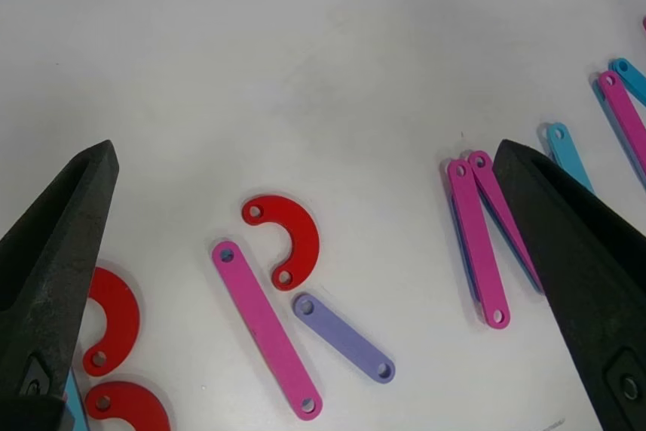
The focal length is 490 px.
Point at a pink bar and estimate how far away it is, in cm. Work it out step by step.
Location: (274, 344)
Edges: (219, 243), (314, 418)
Size in the image = √((314 - 219)² + (418 - 243)²) = 199 px
Actual size ≈ 13.2 cm
Depth = focal length × actual size / size in the image = 490 × 13.2 / 199 = 32.5 cm
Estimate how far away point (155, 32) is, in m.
0.367
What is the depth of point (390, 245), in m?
0.365
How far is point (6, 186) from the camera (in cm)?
32.3
